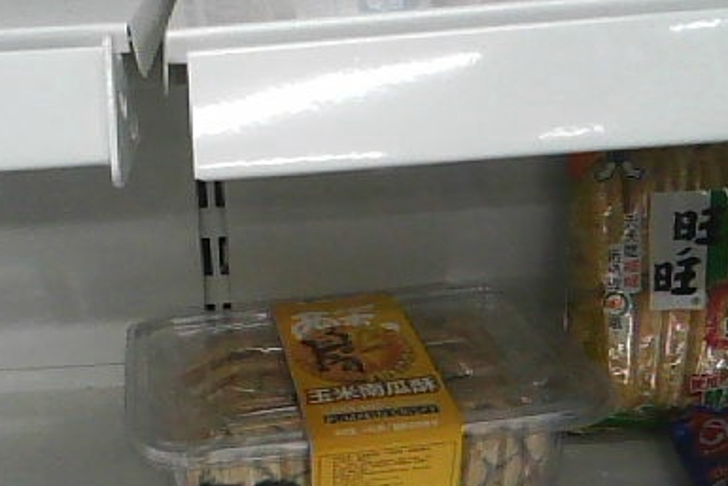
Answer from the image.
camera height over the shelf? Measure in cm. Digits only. 32.9
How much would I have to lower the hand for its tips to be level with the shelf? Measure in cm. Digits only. 25.0
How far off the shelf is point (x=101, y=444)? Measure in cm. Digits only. 0.0
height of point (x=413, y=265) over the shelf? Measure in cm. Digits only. 8.0
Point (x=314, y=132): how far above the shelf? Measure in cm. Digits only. 27.5
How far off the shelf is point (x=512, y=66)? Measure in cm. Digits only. 28.5
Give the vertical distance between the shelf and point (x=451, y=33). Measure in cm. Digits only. 29.2
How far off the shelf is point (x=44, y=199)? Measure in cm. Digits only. 14.1
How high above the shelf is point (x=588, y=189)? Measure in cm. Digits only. 14.0
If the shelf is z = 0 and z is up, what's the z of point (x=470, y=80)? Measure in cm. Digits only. 28.3
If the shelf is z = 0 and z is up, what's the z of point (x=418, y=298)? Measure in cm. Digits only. 8.9
